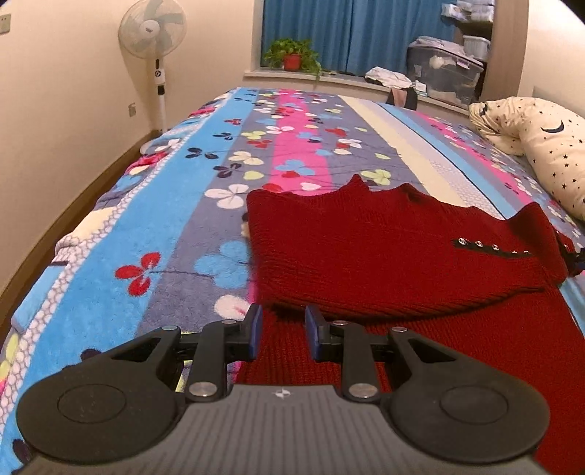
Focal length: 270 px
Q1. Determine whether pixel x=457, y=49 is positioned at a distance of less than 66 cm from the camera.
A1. nope

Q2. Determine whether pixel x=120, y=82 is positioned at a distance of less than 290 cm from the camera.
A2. yep

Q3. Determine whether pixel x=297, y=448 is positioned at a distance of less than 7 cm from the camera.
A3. yep

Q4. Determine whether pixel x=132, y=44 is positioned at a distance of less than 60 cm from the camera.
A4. nope

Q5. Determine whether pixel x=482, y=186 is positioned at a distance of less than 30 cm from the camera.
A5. nope

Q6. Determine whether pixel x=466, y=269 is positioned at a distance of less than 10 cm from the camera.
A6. nope

